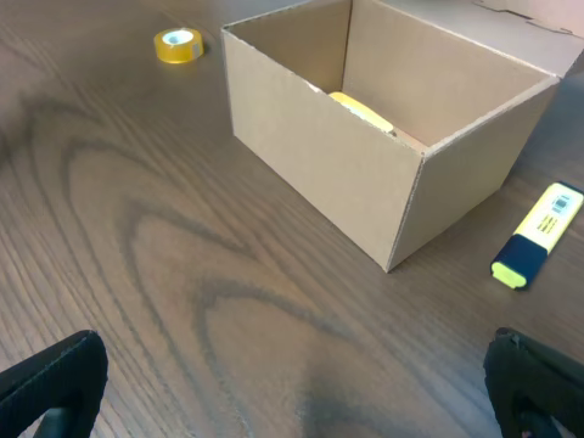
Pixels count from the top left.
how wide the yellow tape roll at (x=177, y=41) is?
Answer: about 5.3 cm
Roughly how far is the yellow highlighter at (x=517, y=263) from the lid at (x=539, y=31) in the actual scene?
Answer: about 19.9 cm
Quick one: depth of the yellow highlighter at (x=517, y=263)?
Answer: about 25.3 cm
